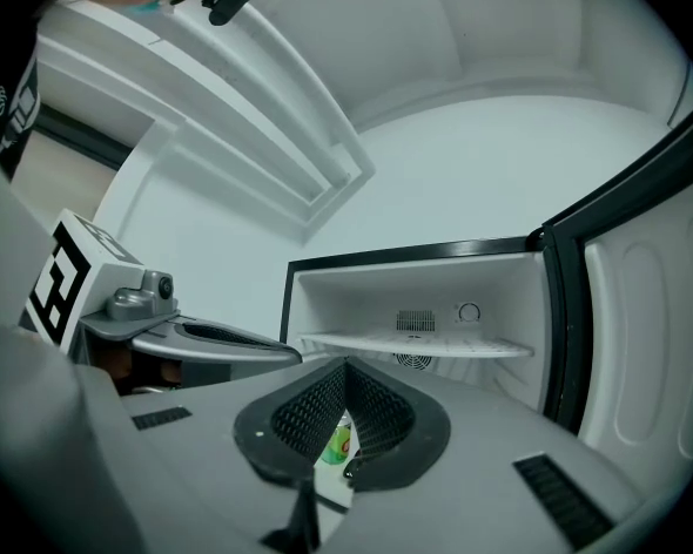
<question>How far from the camera would you say pixel (358, 178) is? Answer in a sentence.</question>
<answer>The distance from the camera to pixel (358, 178) comes out to 1127 mm.</answer>
<question>Is pixel (421, 362) farther from the camera than pixel (394, 322), or is it the other way around? Answer in a sentence.</question>
<answer>Between pixel (421, 362) and pixel (394, 322), the object deeper in the scene is pixel (394, 322).</answer>
<question>Distance between pixel (309, 283) and pixel (260, 176) please
Answer in a sentence.</question>
<answer>A straight line from pixel (309, 283) to pixel (260, 176) would be 942 mm long.</answer>
<question>Camera distance of pixel (304, 229)? Answer in a sentence.</question>
<answer>From the lens, pixel (304, 229) is about 1270 mm away.</answer>
<question>how far away is pixel (309, 283) from the camera in this shot
Answer in a sentence.</question>
<answer>Seen from the camera, pixel (309, 283) lies at a depth of 358 mm.</answer>
